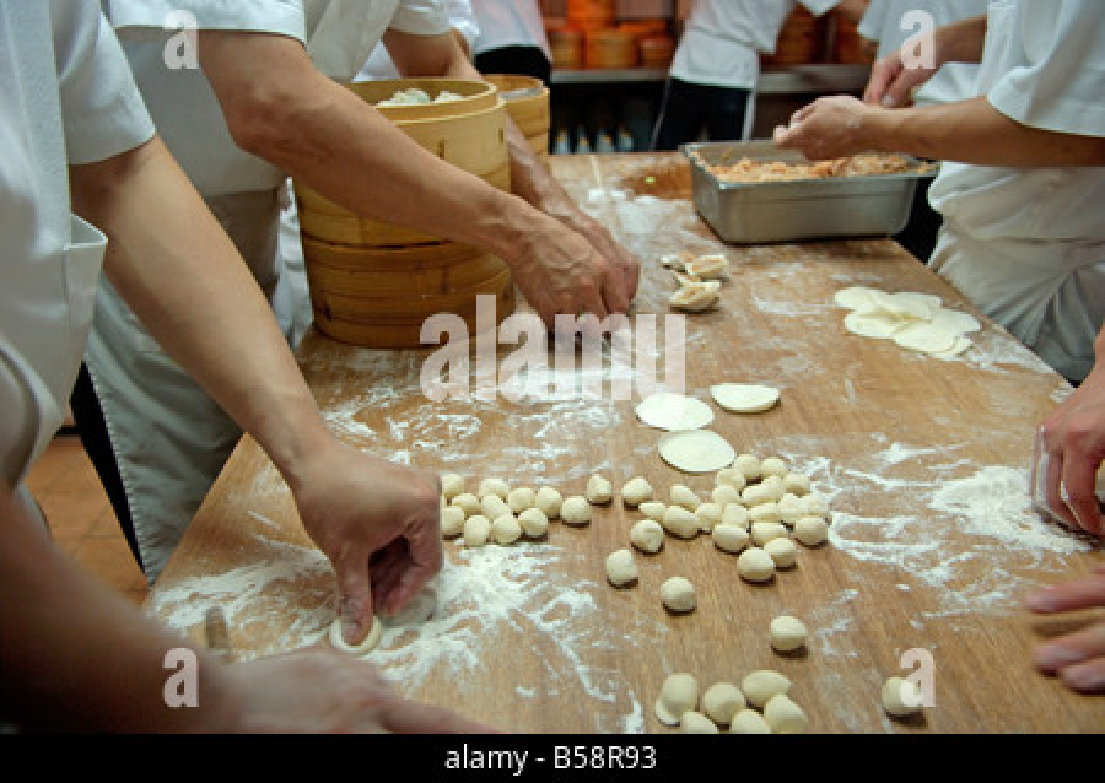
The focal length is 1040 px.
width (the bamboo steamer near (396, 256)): 0.28 m
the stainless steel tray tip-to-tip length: 0.32 m
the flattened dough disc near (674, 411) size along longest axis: 0.08 m
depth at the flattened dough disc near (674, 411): 1.11 m
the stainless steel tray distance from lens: 1.54 m
